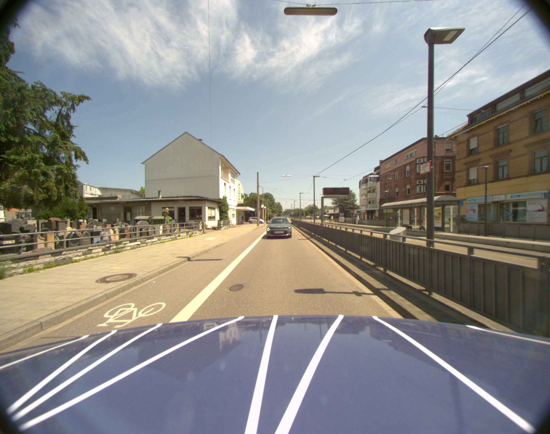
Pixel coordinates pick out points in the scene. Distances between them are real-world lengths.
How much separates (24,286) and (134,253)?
3868mm

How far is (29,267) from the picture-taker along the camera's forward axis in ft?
16.6

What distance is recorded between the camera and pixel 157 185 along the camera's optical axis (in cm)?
2937

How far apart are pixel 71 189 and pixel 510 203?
34.9 meters

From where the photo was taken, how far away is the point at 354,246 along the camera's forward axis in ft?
21.7

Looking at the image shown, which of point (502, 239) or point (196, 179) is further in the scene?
point (196, 179)

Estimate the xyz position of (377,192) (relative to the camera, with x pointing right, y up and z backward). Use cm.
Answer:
(2479, 665, -4739)

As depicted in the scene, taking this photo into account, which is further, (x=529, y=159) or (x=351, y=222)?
(x=351, y=222)

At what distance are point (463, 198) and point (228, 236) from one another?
29.8 meters

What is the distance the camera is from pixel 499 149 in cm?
2078

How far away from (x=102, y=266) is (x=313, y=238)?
10.7 metres

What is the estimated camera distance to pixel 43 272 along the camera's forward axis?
531 centimetres

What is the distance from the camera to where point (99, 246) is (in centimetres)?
772

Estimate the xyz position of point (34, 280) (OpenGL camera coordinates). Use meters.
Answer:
(-6.14, -1.55, -4.91)

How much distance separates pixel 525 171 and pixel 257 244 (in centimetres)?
2674

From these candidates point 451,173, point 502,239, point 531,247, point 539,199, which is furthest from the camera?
point 451,173

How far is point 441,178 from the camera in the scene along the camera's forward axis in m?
31.4

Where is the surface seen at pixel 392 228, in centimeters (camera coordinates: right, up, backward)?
(1363, -107, -2257)

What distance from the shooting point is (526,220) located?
60.6 ft

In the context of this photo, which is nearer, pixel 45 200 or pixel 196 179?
pixel 45 200

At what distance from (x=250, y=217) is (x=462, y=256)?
48786 millimetres

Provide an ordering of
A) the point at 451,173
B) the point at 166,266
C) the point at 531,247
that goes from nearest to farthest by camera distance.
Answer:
the point at 166,266 → the point at 531,247 → the point at 451,173

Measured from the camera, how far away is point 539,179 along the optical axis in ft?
57.5
